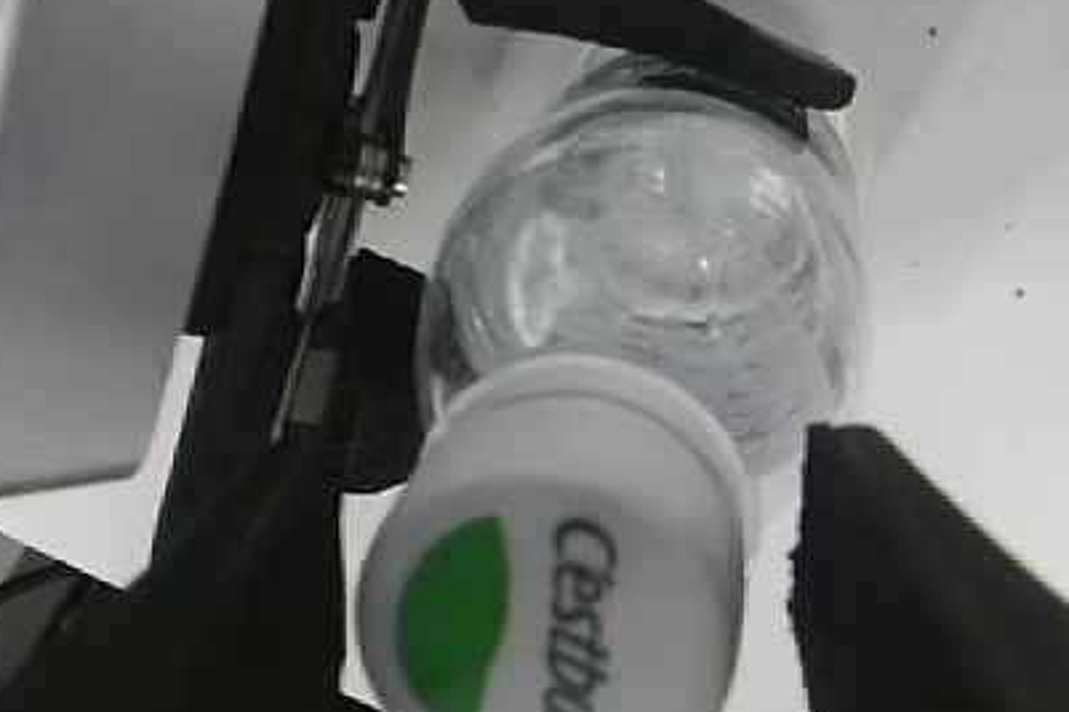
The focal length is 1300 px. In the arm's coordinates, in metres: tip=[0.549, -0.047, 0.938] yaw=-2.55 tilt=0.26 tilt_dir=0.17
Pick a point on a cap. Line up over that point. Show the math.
Cap: at (553, 590)
Going straight down, the gripper lands at: (572, 531)
Gap right in the picture ≈ 0.003 m
Gap up in the picture ≈ 0.008 m (measured parallel to the ground, though from here the point appears below the landing spot)
Picture right, in the arm's axes = (cos(yaw), sin(yaw)) = (cos(-2.55), sin(-2.55)) = (-0.830, -0.558)
Picture up, in the arm's axes = (-sin(yaw), cos(yaw)) = (0.558, -0.830)
Move = gap right × picture right + gap up × picture up = 0.003 × (-0.830, -0.558) + 0.008 × (0.558, -0.830) = (0.002, -0.008) m
Target = tip + move = (0.549, -0.047) + (0.002, -0.008) = (0.551, -0.055) m
Distance to move = √(0.002² + (-0.008)²) = 0.008 m
Already lined up (within 0.02 m)? 0.008 < 0.02, so yes
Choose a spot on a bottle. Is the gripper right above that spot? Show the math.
Bottle: at (641, 329)
Going straight down, the gripper lands at: (572, 531)
Gap right in the picture ≈ 0.000 m
Gap up in the picture ≈ 0.005 m
Picture right, in the arm's axes = (cos(yaw), sin(yaw)) = (cos(-2.55), sin(-2.55)) = (-0.830, -0.558)
Picture up, in the arm's axes = (-sin(yaw), cos(yaw)) = (0.558, -0.830)
Move = gap right × picture right + gap up × picture up = 0.000 × (-0.830, -0.558) + 0.005 × (0.558, -0.830) = (0.003, -0.004) m
Target = tip + move = (0.549, -0.047) + (0.003, -0.004) = (0.552, -0.051) m
Distance to move = √(0.003² + (-0.004)²) = 0.005 m
Lined up (within 0.02 m)? 0.005 < 0.02, so yes
